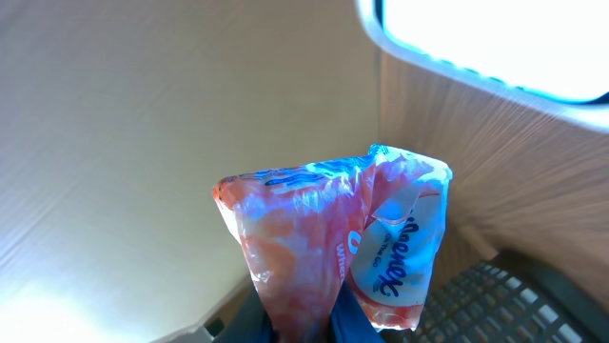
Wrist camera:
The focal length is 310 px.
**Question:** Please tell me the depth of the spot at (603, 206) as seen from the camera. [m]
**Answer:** Roughly 0.245 m.

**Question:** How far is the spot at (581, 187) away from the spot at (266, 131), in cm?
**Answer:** Roughly 29.1 cm.

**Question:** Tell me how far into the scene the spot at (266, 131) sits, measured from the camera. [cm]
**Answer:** Roughly 34.9 cm.

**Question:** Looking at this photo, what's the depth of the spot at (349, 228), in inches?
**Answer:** Roughly 3.1 in.

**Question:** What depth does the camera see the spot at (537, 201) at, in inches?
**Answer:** Roughly 12.9 in.

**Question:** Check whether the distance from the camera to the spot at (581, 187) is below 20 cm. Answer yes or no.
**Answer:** No.

